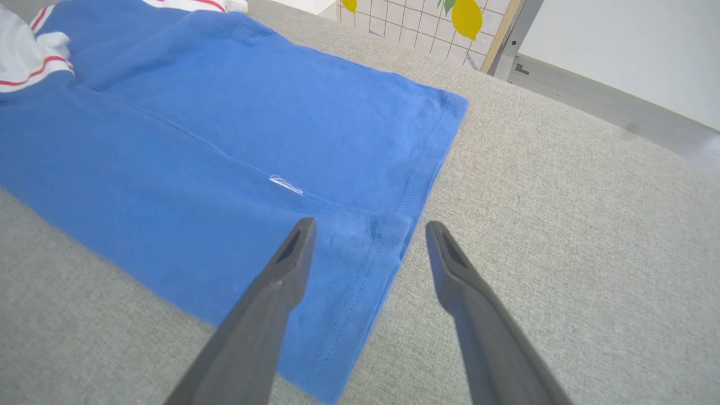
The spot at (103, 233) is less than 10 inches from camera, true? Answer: yes
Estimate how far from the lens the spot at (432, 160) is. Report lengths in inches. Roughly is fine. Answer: 8
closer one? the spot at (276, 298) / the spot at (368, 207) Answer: spot at (276, 298)
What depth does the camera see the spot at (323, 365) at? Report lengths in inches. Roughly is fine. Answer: 6
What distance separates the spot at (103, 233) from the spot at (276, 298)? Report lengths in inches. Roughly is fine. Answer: 7
